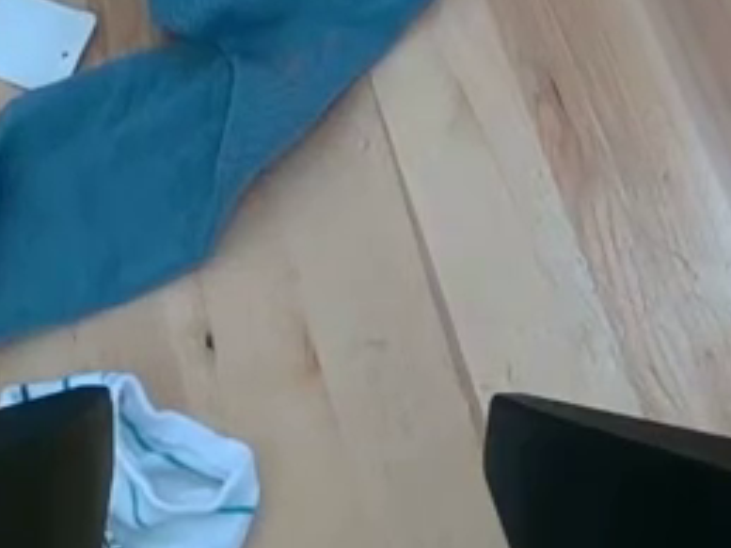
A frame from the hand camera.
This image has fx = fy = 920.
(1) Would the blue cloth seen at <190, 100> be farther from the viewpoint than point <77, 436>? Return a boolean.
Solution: true
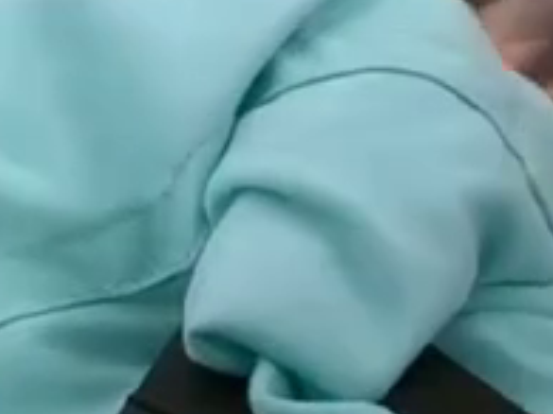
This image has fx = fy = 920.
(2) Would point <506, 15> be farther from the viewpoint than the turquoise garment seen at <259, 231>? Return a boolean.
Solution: true
